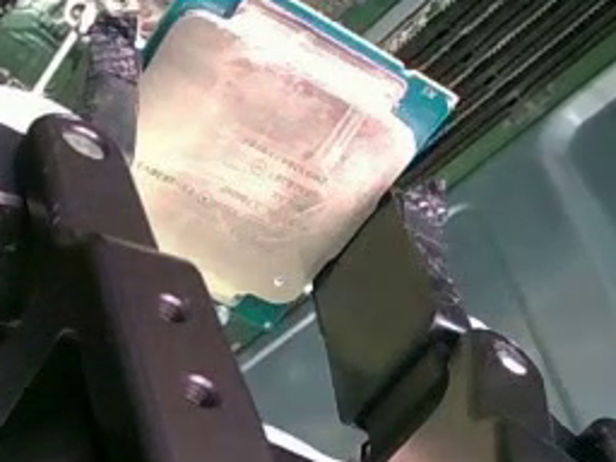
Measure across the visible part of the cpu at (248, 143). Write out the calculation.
Physical span ~ 4.3 cm
Endpoints: (140, 78), (369, 216)
Span in pixels = sqrt((369 - 140)**2 + (216 - 78)**2) = 267 px
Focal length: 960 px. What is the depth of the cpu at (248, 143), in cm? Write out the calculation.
Distance = focal length * physical span / span in pixels = 960 * 4.3 / 267 = 15.5 cm
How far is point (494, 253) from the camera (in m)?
0.262
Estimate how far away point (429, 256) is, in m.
0.141
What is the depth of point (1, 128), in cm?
11.9
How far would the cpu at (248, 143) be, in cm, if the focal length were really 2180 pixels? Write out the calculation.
Distance = focal length * physical span / span in pixels = 2180 * 4.3 / 267 = 35.1 cm
